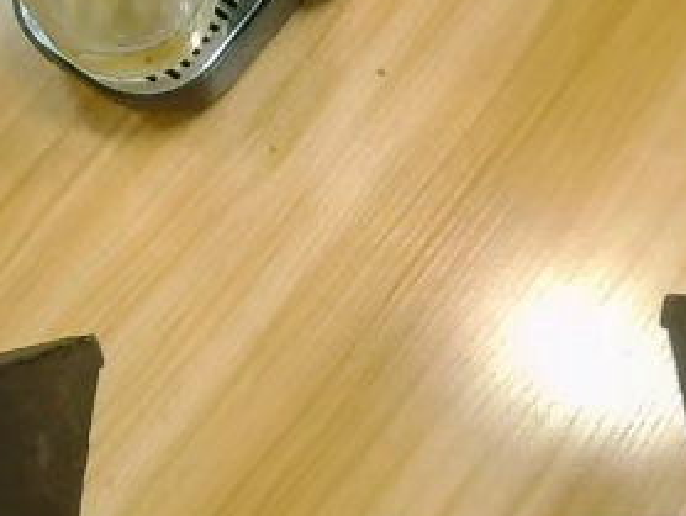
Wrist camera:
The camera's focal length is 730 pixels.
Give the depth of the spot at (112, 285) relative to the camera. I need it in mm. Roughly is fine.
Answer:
Roughly 289 millimeters from the viewpoint.
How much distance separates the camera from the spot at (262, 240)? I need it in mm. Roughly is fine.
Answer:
Somewhere near 297 millimeters.
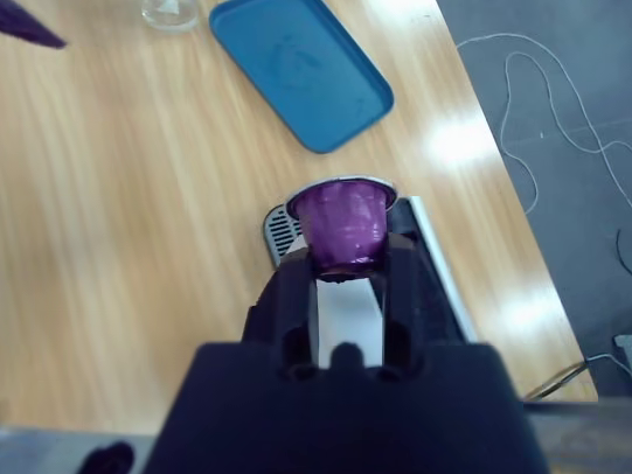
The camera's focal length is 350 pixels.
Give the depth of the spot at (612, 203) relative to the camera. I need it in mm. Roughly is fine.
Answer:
Roughly 1681 millimeters from the viewpoint.
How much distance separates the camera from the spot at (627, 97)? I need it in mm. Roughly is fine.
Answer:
Somewhere near 1943 millimeters.
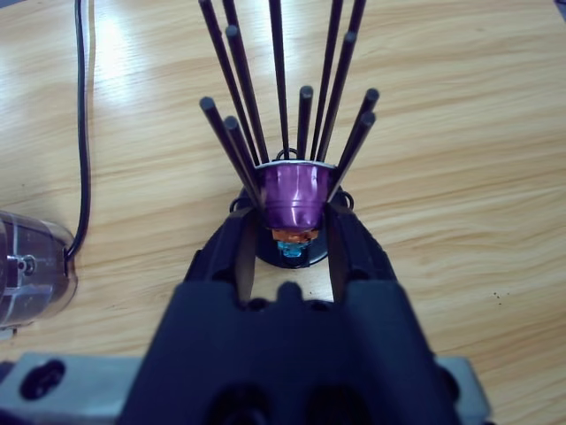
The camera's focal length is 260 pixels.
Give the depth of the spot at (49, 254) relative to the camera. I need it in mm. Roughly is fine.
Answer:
Roughly 225 millimeters from the viewpoint.
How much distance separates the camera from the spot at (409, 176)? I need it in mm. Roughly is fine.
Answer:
Somewhere near 272 millimeters.
